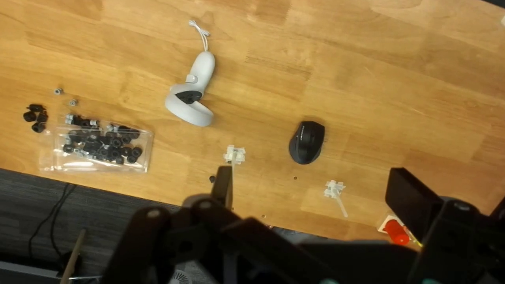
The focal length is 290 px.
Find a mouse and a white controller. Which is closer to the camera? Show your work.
Mouse: pixel (307, 142), depth ≈ 61.3 cm
White controller: pixel (201, 79), depth ≈ 54.5 cm
Depths: 54.5 < 61.3
Answer: white controller
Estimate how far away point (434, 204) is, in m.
0.12
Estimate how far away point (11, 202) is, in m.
1.61
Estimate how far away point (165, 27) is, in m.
0.53
